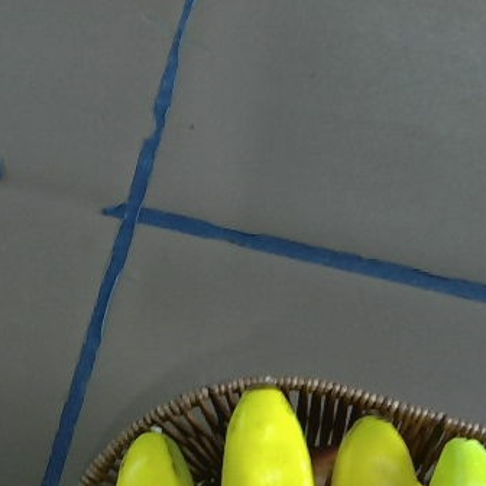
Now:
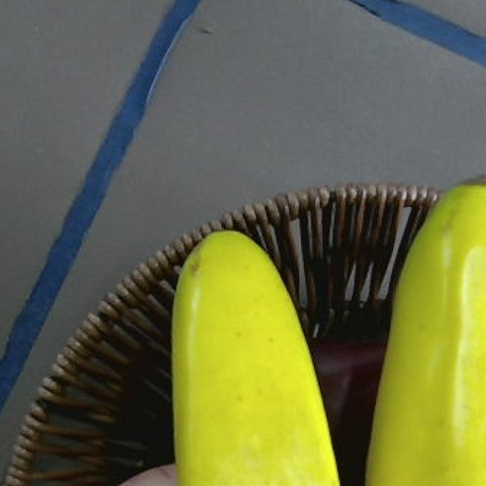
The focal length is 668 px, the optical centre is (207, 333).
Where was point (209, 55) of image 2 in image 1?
[137, 294]
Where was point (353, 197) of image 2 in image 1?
[224, 390]
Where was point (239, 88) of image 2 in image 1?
[160, 312]
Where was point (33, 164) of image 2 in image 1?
[36, 385]
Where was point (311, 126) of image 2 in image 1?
[212, 328]
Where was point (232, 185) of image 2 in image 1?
[165, 378]
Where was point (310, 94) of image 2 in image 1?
[207, 307]
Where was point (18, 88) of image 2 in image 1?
[19, 338]
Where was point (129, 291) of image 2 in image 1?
[94, 473]
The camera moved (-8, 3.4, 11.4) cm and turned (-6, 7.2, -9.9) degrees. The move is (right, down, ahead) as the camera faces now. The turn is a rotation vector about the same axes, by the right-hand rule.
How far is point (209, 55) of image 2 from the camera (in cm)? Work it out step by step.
Match in image 1: (137, 294)
Lens distortion: small
Corrected for the turn = (137, 294) rotated by (6, -7.2, 9.9) degrees = (64, 202)
Shift in y = 202 - 55 = 147 px
Pixels from centre = 202 - 333 = -131 px
Depth = (focal length × move down - pixels from centre × move ahead) / shift = (668 × 3.4 - (-131) × 11.4) / 147 = (2271.2 - (-1493.4)) / 147 = 3764.6 / 147 = 25.6 cm
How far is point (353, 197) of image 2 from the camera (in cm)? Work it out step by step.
Match in image 1: (224, 390)
Lens distortion: small
Corrected for the turn = (224, 390) rotated by (6, -7.2, 9.9) degrees = (136, 315)
Shift in x = 136 - 353 = -217 px
Pixels from centre = 136 - 207 = -71 px
Depth = (focal length × move right - pixels from centre × move ahead) / shift = (668 × (-8) - (-71) × 11.4) / (-217) = (-5344 - (-809.4)) / (-217) = -4534.6 / (-217) = 20.9 cm
